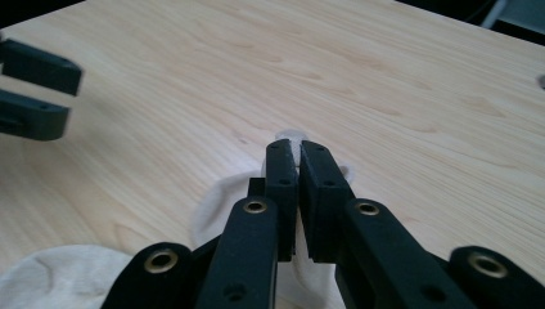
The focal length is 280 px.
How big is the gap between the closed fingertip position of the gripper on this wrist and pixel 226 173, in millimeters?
106

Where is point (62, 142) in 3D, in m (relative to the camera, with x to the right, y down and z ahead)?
(-0.169, -0.010, 0.224)

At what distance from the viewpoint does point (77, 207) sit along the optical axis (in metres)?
0.188

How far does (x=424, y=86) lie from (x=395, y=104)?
0.049 m

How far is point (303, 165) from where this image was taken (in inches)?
3.50

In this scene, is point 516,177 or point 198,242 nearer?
point 198,242

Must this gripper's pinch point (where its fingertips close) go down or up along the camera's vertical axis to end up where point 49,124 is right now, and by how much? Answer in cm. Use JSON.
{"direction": "up", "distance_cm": 2.3}

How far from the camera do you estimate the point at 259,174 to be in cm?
20.9

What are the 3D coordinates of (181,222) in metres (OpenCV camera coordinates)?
(-0.059, 0.045, 0.184)

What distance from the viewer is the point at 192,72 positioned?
0.287 metres

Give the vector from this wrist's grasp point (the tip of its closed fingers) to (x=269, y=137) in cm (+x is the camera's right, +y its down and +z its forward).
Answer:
(-1.1, -2.1, 12.2)

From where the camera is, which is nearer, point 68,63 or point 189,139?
point 68,63

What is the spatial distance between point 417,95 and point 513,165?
9.8 cm

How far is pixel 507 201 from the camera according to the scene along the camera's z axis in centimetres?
20.1

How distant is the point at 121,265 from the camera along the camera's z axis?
0.155m

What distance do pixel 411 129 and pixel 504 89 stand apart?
5.18 inches

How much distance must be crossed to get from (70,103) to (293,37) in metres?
0.244

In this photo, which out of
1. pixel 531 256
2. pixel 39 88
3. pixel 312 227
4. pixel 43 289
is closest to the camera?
pixel 312 227

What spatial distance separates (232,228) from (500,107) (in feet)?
1.032

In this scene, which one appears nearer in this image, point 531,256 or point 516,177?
point 531,256

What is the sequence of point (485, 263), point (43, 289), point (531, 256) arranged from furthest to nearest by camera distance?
1. point (531, 256)
2. point (43, 289)
3. point (485, 263)

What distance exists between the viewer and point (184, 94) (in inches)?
10.40

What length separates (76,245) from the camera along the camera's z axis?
15.8 centimetres

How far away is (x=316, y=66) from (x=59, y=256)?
26.8cm

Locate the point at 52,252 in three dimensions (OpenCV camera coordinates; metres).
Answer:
(-0.121, 0.054, 0.153)

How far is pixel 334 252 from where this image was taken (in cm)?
7.6

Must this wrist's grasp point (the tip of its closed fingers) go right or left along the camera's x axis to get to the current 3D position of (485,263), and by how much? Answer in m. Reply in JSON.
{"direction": "right", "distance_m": 0.033}
